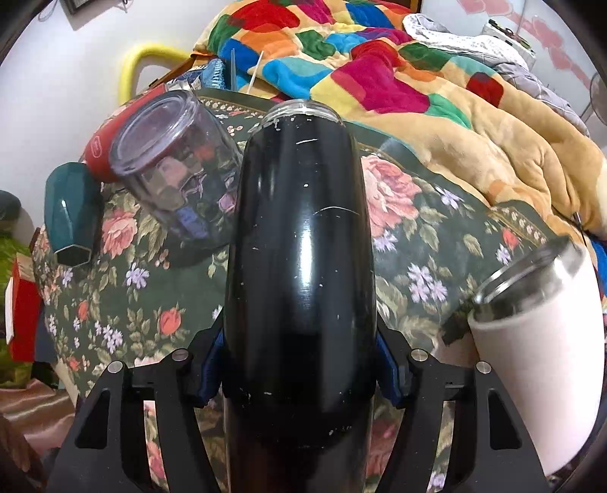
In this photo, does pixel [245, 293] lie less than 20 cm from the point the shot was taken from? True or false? true
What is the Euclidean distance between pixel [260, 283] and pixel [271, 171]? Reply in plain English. Looks like 4.1 cm.
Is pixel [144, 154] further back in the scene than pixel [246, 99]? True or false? false
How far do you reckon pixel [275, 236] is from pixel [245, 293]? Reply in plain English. Roughly 2.2 cm in a straight line.
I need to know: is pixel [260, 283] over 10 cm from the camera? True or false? false
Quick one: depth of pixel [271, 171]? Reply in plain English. It's 8.4 cm away.
